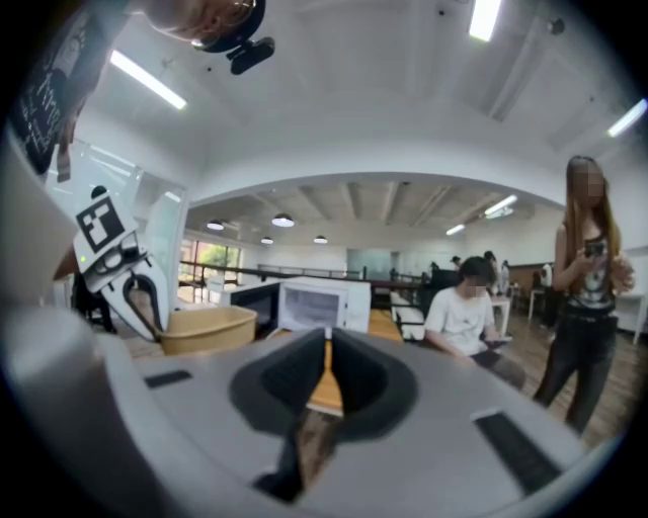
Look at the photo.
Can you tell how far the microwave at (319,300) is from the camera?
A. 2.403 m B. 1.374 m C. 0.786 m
C
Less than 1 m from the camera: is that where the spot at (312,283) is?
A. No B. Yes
B
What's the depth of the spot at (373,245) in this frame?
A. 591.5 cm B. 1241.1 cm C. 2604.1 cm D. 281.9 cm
A
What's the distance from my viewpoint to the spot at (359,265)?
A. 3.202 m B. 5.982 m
B
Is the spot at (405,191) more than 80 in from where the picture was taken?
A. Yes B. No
A
